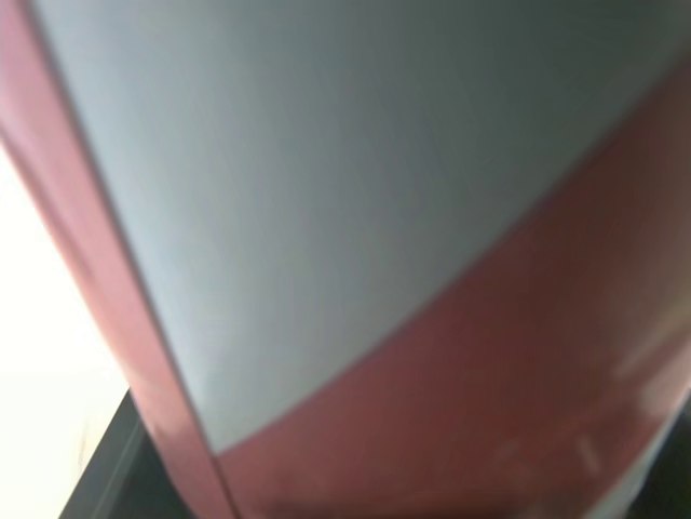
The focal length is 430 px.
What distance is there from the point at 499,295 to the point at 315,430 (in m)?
0.03

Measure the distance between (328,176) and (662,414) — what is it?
5.6 centimetres

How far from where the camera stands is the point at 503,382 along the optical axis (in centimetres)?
5.0

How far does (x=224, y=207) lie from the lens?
4.5cm

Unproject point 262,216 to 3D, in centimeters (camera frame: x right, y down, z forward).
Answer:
(-0.9, -0.4, 4.5)

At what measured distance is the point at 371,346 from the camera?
0.157 ft

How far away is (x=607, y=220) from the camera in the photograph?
46mm

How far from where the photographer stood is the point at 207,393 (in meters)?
0.05

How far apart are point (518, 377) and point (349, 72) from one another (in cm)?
3.9

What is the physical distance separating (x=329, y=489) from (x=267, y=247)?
33 mm

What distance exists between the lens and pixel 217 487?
0.06m

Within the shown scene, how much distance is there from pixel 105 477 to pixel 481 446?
0.05 m

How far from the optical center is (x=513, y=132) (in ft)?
0.14

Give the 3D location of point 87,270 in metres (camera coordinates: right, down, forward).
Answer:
(-0.036, 0.002, 0.059)

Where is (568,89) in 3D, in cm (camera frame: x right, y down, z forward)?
(2.2, -1.7, 4.1)

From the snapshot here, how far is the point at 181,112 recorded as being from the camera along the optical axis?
0.04m

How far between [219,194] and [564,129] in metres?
0.04

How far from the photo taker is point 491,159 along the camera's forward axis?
4.3 centimetres
